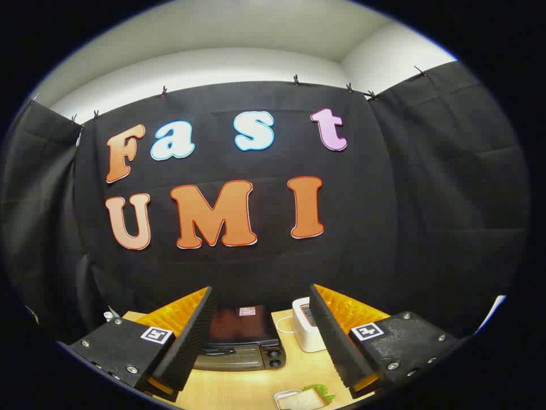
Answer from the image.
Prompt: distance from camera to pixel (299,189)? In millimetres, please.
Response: 814 mm.

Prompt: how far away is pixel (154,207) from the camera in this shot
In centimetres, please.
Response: 71.7 cm.

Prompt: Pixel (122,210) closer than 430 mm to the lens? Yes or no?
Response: No.

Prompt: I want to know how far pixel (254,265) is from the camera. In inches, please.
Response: 30.0 in.

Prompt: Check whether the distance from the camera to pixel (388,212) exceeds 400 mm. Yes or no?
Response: Yes.

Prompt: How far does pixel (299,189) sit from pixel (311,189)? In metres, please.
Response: 0.056 m.

